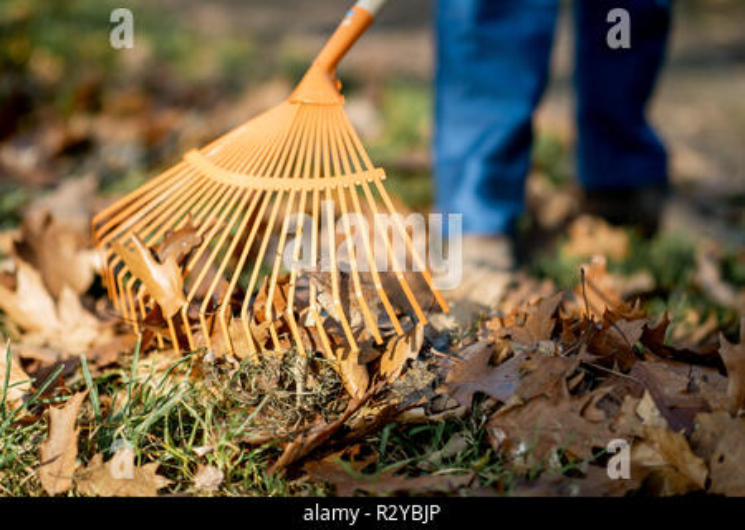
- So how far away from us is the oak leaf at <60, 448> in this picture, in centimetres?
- About 113.8 cm.
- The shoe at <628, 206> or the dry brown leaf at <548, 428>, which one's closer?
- the dry brown leaf
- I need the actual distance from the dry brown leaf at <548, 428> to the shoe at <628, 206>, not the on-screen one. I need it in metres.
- Close to 1.034 m.
